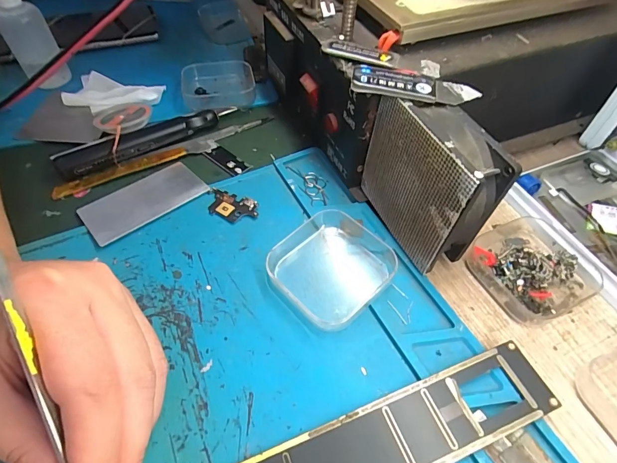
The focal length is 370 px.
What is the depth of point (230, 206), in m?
0.26
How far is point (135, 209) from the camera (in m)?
0.26
